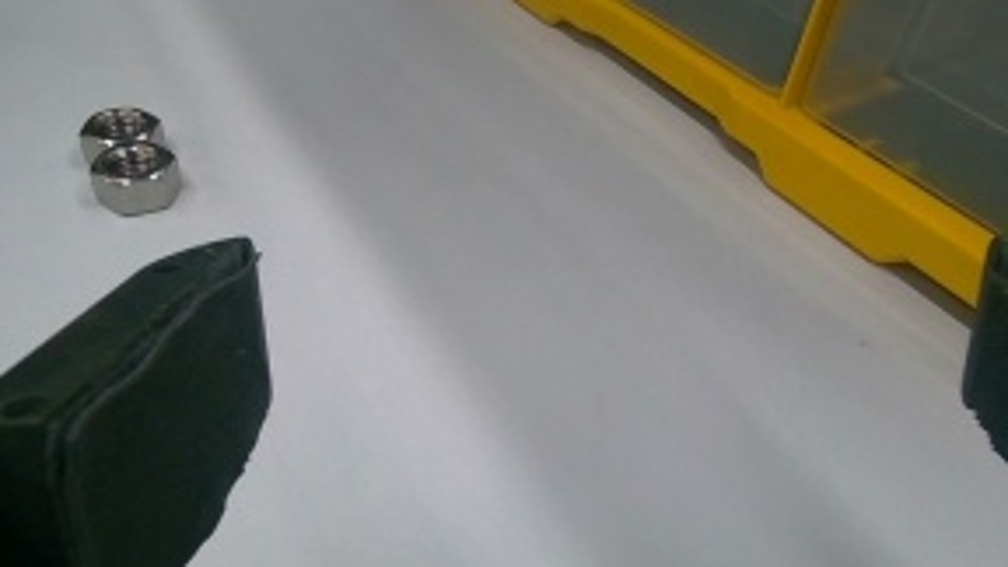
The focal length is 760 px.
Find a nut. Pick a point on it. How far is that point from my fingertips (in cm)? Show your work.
Where the fingertips would meet: at (604, 261), depth ≈ 11.2 cm
Nut: at (134, 169), depth ≈ 22.3 cm
Ahead = object depth − fingertip depth = 22.3 − 11.2 = 11.1 cm
Right of the fingertips ≈ -12.9 cm
Down from the fingertips ≈ -2.0 cm
Straight-line distance = √(ahead² + right² + down²) = √(11.1² + (-12.9)² + (-2.0)²) = 17.1 cm
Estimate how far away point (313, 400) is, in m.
0.179
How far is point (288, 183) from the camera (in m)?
0.244
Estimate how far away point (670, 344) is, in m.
0.208
